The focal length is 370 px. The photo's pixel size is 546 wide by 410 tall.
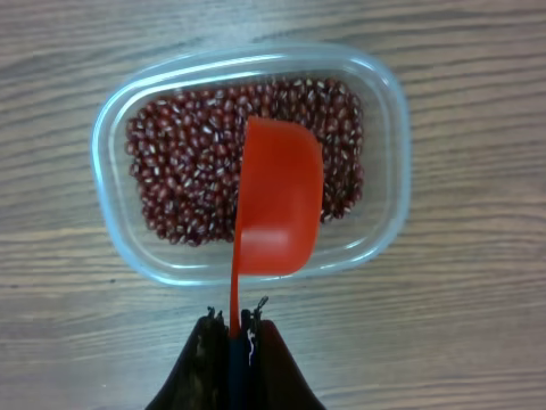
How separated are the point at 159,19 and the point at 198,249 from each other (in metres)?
0.147

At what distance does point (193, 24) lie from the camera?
22.8 centimetres

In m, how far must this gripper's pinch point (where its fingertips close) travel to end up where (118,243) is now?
0.121

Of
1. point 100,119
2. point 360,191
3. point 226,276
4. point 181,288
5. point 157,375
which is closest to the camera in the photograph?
point 100,119

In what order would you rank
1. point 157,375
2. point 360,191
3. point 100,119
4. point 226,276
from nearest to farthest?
point 100,119, point 226,276, point 360,191, point 157,375

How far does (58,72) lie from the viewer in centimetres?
22.9

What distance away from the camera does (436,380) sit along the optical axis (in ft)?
1.058

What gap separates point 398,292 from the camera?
29.5 centimetres

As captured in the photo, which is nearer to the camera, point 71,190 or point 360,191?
point 360,191

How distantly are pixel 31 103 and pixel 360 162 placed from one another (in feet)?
0.714

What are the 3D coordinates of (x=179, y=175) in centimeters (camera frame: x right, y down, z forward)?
(-5.5, -1.7, 21.2)

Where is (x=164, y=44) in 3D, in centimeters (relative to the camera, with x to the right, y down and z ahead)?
(-6.9, -10.2, 23.0)

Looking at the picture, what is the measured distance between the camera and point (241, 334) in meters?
0.081

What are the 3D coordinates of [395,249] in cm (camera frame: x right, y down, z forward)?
(9.1, 3.4, 28.4)

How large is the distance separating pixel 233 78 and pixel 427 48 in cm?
13.6

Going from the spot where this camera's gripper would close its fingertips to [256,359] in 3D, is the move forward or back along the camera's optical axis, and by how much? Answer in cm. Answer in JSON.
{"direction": "back", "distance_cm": 2.2}

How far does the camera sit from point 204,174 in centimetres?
21.6

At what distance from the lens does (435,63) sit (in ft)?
0.813

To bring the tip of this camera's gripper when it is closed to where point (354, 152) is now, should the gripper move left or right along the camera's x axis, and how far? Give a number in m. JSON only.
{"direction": "right", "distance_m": 0.055}

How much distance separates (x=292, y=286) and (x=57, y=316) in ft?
0.612

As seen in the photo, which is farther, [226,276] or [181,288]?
[181,288]

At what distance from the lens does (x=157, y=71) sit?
166 mm

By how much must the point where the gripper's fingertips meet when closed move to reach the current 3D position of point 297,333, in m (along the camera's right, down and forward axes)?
(0.026, 0.068, 0.204)

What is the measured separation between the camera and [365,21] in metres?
0.237

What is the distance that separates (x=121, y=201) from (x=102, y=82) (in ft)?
0.308

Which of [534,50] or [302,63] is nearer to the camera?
[302,63]

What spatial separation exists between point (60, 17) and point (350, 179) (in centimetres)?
20.8
